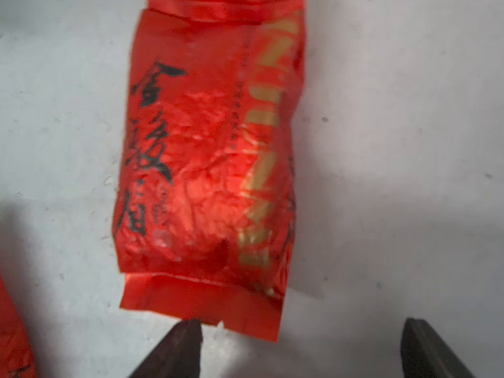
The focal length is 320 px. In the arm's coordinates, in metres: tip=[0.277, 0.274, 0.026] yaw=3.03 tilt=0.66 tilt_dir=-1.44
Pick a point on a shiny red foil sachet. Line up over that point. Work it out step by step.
Shiny red foil sachet: pixel (209, 149)
Going straight down, the gripper lands at: (308, 326)
Gap right in the image ≈ -0.022 m
Gap up in the image ≈ 0.049 m
Image right, in the arm's axes = (cos(yaw), sin(yaw)) = (cos(3.03), sin(3.03)) = (-0.994, 0.111)
Image up, in the arm's axes = (-sin(yaw), cos(yaw)) = (-0.111, -0.994)
Move = gap right × image right + gap up × image up = -0.022 × (-0.994, 0.111) + 0.049 × (-0.111, -0.994) = (0.016, -0.051) m
New position = tip + move = (0.277, 0.274) + (0.016, -0.051) = (0.293, 0.223) m
Distance to move = √(0.016² + (-0.051)²) = 0.053 m
Lined up before the move (within 0.02 m)? 0.053 ≥ 0.02, so no
